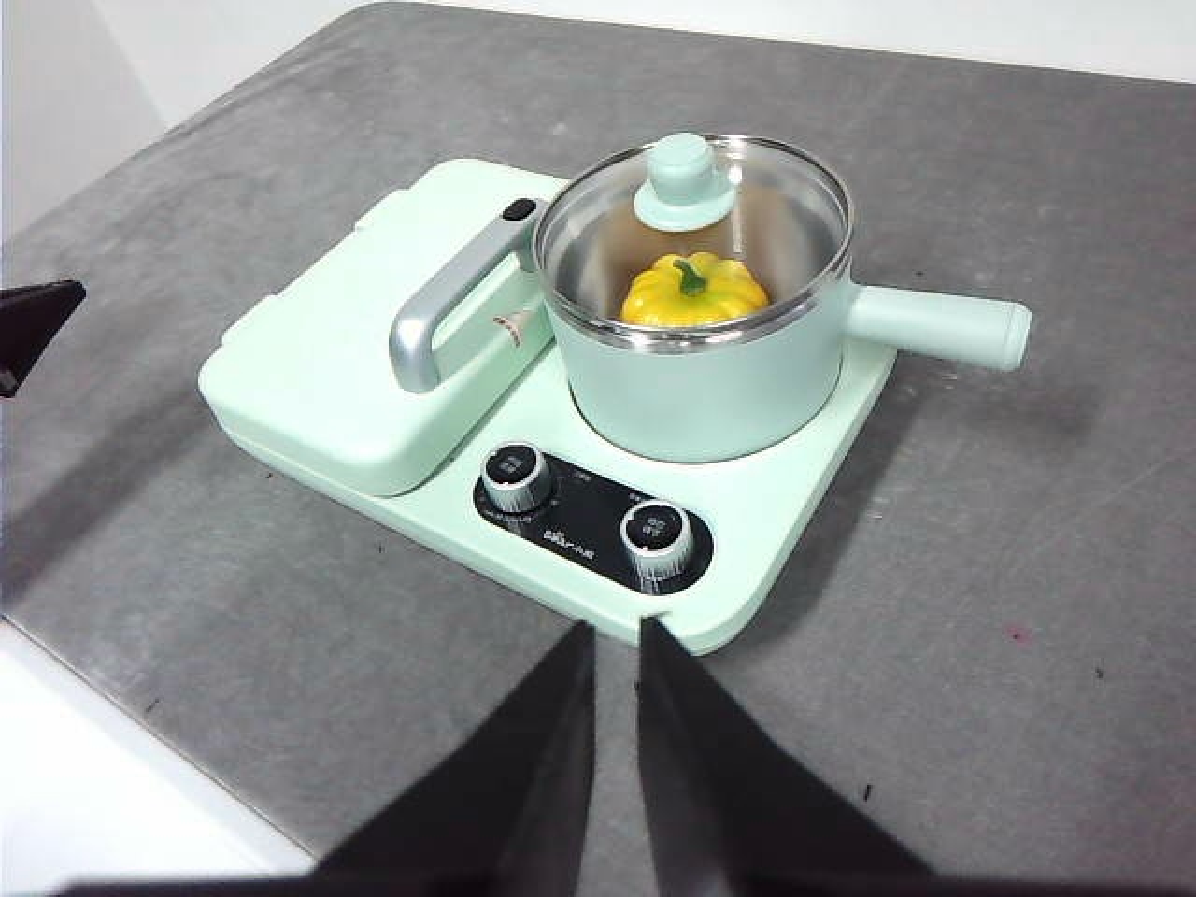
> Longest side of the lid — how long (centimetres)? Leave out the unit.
15.3
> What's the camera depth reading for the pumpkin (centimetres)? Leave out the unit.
44.2
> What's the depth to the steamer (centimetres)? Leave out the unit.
39.2
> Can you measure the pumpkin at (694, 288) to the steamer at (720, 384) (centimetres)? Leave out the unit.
7.4
